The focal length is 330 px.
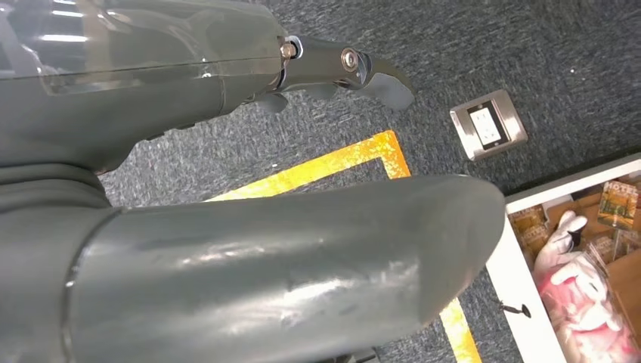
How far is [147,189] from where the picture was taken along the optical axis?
32.42 inches

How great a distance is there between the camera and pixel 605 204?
0.593 meters

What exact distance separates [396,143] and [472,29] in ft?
1.018

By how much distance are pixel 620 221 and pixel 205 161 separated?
34.17 inches

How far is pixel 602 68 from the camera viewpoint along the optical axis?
27.13 inches

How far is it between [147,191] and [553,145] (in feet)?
3.147

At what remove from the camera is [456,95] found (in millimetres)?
730

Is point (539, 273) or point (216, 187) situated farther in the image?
point (216, 187)

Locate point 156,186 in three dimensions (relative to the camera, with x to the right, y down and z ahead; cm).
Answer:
(-42.1, 0.5, 82.0)

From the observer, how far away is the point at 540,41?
0.709 meters

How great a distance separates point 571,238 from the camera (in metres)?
0.589

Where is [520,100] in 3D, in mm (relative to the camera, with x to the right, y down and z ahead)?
(435, -184, 710)

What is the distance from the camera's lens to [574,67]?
2.287 ft

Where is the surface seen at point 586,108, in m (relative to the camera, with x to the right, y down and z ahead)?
(0.566, -0.163, 0.691)

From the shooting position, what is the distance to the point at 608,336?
52.9 cm

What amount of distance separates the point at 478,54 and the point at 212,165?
0.673m

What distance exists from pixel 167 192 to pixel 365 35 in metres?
0.618

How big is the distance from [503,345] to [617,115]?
542 mm

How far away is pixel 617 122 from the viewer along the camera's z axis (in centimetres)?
68.1
